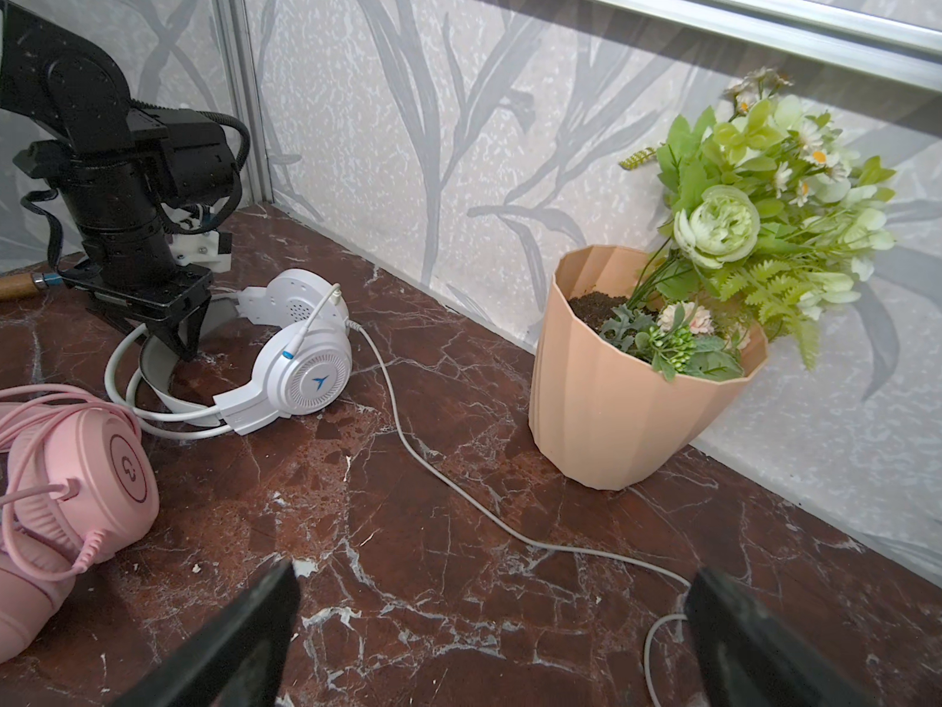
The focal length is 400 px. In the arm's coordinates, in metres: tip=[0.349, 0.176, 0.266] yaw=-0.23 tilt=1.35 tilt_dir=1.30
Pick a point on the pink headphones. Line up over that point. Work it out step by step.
Pink headphones: pixel (80, 496)
Going straight down, the gripper lands: below the image
Error right in the image ≈ -0.232 m
Error up in the image ≈ 0.105 m
Image right, in the arm's axes = (cos(yaw), sin(yaw)) = (cos(-0.23), sin(-0.23)) = (0.974, -0.228)
Image up, in the arm's axes = (-sin(yaw), cos(yaw)) = (0.228, 0.974)
Move = error right × image right + error up × image up = -0.232 × (0.974, -0.228) + 0.105 × (0.228, 0.974) = (-0.202, 0.155) m
Goal = tip + move = (0.349, 0.176) + (-0.202, 0.155) = (0.147, 0.331) m
Length of the move = √((-0.202)² + 0.155²) = 0.255 m
Lined up before the move (within 0.02 m)? 0.255 ≥ 0.02, so no
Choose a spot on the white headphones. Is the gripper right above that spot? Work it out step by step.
White headphones: pixel (304, 362)
Going straight down, the gripper lands: below the image
Error right in the image ≈ -0.140 m
Error up in the image ≈ 0.242 m
Image right, in the arm's axes = (cos(yaw), sin(yaw)) = (cos(-0.23), sin(-0.23)) = (0.974, -0.228)
Image up, in the arm's axes = (-sin(yaw), cos(yaw)) = (0.228, 0.974)
Move = error right × image right + error up × image up = -0.140 × (0.974, -0.228) + 0.242 × (0.228, 0.974) = (-0.081, 0.268) m
Goal = tip + move = (0.349, 0.176) + (-0.081, 0.268) = (0.268, 0.444) m
Length of the move = √((-0.081)² + 0.268²) = 0.280 m
Lined up (within 0.02 m)? 0.280 ≥ 0.02, so no
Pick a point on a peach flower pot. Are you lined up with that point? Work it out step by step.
Peach flower pot: pixel (614, 418)
Going straight down, the gripper lands: below the image
Error right in the image ≈ 0.137 m
Error up in the image ≈ 0.188 m
Image right, in the arm's axes = (cos(yaw), sin(yaw)) = (cos(-0.23), sin(-0.23)) = (0.974, -0.228)
Image up, in the arm's axes = (-sin(yaw), cos(yaw)) = (0.228, 0.974)
Move = error right × image right + error up × image up = 0.137 × (0.974, -0.228) + 0.188 × (0.228, 0.974) = (0.176, 0.152) m
Goal = tip + move = (0.349, 0.176) + (0.176, 0.152) = (0.525, 0.328) m
Length of the move = √(0.176² + 0.152²) = 0.233 m
Lined up (within 0.02 m)? 0.233 ≥ 0.02, so no
